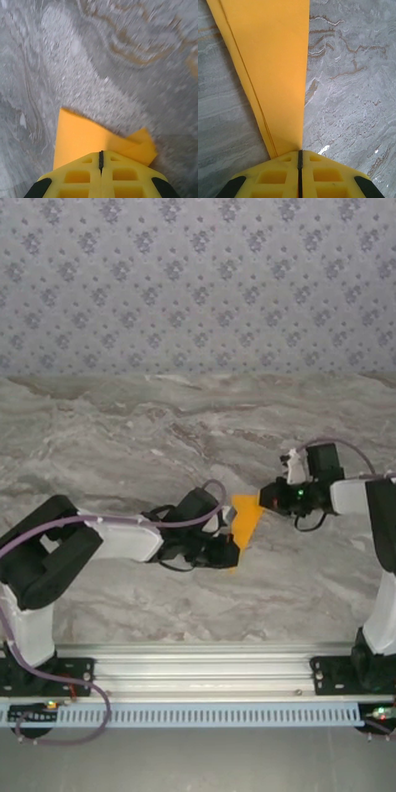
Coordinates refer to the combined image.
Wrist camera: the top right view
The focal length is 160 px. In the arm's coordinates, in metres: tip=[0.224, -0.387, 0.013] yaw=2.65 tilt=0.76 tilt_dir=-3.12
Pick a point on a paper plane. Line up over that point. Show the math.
Paper plane: at (275, 62)
Going straight down, the gripper lands at: (296, 158)
Error right in the image ≈ -0.018 m
Error up in the image ≈ 0.054 m
Image right, in the arm's axes = (cos(yaw), sin(yaw)) = (cos(2.65), sin(2.65)) = (-0.882, 0.472)
Image up, in the arm's axes = (-sin(yaw), cos(yaw)) = (-0.472, -0.882)
Move = error right * image right + error up * image up = -0.018 * (-0.882, 0.472) + 0.054 * (-0.472, -0.882) = (-0.010, -0.056) m
New position = tip + move = (0.224, -0.387) + (-0.010, -0.056) = (0.214, -0.443) m
Distance to move = sqrt((-0.010)^2 + (-0.056)^2) = 0.057 m
Already lined up (within 0.02 m)? 0.057 >= 0.02, so no
